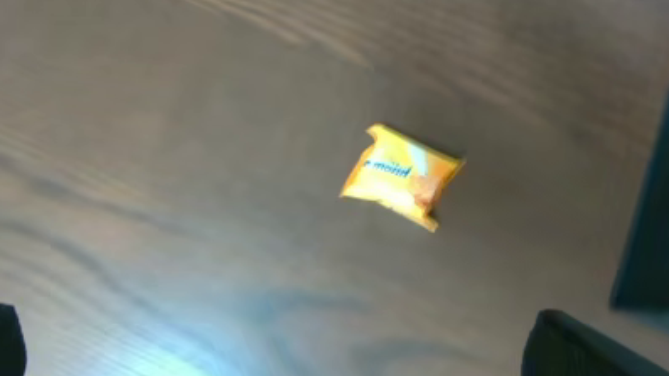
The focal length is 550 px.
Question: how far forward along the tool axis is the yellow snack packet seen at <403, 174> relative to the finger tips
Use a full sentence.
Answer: The forward distance from the fingertips along the tool axis to the yellow snack packet seen at <403, 174> is 28.3 cm.

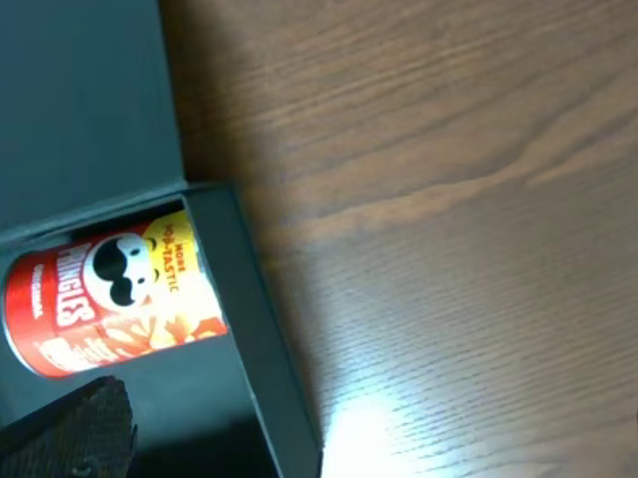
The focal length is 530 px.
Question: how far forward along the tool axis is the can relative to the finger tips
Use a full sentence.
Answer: The forward distance from the fingertips along the tool axis to the can is 13.4 cm.

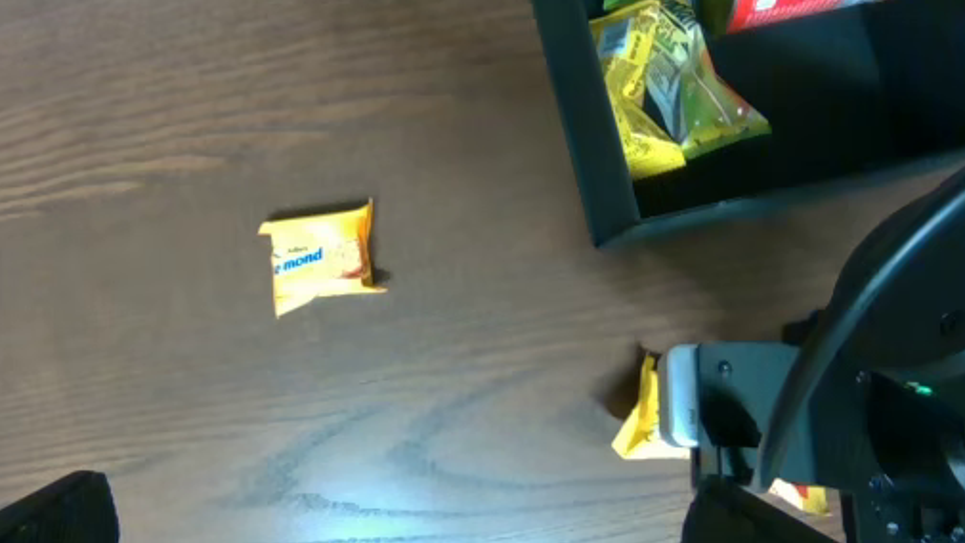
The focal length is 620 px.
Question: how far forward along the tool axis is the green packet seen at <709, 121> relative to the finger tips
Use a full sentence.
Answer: The forward distance from the fingertips along the tool axis to the green packet seen at <709, 121> is 29.5 cm.

